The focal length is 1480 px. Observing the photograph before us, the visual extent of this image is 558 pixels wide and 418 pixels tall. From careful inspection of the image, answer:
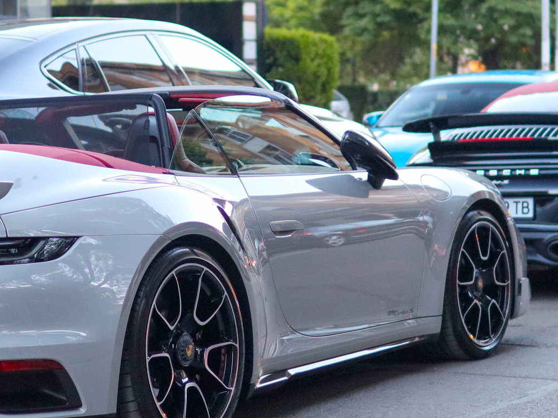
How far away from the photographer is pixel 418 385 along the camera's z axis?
21.2ft

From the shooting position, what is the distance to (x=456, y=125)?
9618 millimetres

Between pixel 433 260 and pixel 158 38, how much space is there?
323cm

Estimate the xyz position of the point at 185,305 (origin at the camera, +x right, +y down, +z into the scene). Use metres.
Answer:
(-0.32, 0.33, 5.07)

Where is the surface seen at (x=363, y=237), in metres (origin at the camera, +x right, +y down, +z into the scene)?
(0.35, 0.12, 6.13)

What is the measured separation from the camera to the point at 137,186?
500 cm

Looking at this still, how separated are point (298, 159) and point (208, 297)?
3.77 ft

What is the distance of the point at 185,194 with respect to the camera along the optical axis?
203 inches

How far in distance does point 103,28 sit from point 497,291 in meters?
2.98

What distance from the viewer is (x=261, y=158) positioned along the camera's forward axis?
234 inches

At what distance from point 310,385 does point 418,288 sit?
0.64 meters

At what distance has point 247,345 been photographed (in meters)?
5.35

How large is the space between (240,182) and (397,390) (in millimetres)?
1337

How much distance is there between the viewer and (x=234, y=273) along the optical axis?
17.4 feet

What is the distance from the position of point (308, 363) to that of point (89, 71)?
325 centimetres

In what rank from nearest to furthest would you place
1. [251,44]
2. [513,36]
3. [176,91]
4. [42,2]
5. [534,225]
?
[176,91], [534,225], [42,2], [251,44], [513,36]

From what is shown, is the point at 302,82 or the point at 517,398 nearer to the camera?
the point at 517,398

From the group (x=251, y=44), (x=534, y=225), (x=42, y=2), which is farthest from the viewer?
(x=251, y=44)

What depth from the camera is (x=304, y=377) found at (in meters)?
6.24

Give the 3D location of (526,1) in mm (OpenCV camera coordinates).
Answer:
(6083, -5101, 36448)

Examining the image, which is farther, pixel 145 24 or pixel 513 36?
pixel 513 36

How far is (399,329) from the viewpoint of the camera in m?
6.41
